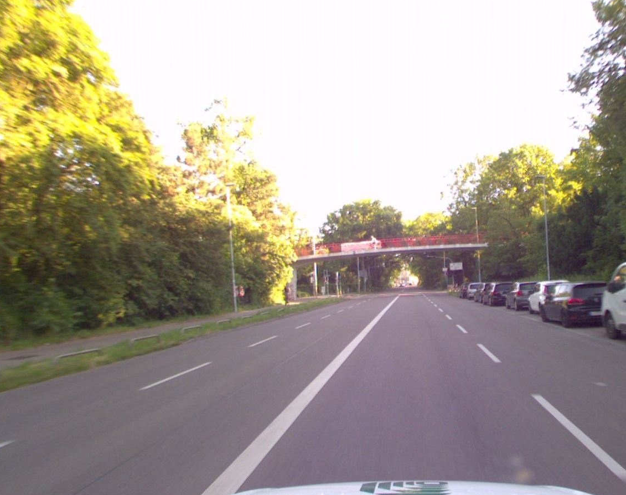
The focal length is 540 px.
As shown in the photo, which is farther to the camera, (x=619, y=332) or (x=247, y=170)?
(x=247, y=170)

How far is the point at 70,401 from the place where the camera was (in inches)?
345

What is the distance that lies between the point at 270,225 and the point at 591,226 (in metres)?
29.6

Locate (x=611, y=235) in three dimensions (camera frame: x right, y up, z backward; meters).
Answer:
(17.43, 0.75, -28.89)

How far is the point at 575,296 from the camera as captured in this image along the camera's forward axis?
15.6 meters

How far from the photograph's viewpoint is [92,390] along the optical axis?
9.69 m

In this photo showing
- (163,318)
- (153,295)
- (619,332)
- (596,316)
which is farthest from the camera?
(163,318)

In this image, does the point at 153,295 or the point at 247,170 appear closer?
the point at 153,295

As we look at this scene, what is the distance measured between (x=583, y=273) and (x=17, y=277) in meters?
29.1

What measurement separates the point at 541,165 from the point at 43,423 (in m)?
69.7

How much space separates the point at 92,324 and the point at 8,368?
965cm

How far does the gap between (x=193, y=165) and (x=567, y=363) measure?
32.5 meters

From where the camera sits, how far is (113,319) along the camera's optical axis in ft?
79.6

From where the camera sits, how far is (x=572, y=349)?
425 inches

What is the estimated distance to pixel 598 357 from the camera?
31.7ft

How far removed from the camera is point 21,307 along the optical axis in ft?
66.5

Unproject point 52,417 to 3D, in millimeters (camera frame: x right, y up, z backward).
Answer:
(-3325, -2227, -7582)

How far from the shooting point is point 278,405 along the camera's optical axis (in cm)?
694

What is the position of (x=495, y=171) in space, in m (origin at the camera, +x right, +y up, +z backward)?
(25.35, 10.27, -71.12)

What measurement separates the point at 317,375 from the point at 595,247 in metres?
28.1

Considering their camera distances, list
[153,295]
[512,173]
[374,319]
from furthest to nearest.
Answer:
1. [512,173]
2. [153,295]
3. [374,319]

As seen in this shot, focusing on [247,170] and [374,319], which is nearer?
[374,319]

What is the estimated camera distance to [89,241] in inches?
812
